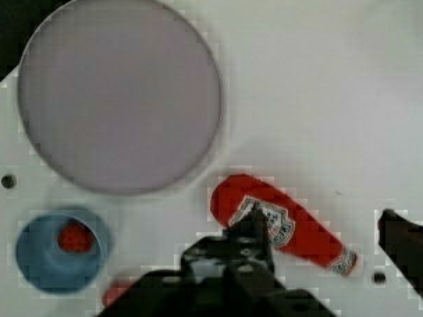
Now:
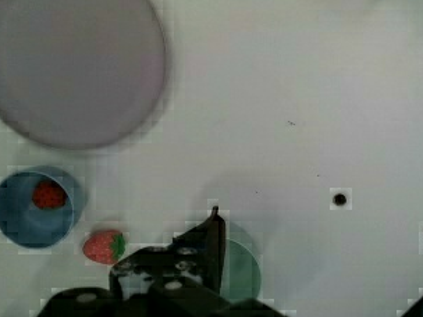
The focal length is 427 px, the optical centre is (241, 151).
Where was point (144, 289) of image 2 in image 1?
on the gripper
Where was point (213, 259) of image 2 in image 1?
on the gripper
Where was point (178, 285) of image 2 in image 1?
on the gripper
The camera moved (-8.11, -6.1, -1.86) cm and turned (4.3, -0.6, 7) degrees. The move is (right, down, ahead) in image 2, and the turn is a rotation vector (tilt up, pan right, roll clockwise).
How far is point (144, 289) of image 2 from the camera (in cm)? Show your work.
In image 1: it moves with the camera, so can't triangulate
Depth ≈ 10.5 cm
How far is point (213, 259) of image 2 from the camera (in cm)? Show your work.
In image 1: it moves with the camera, so can't triangulate
Depth ≈ 12.3 cm
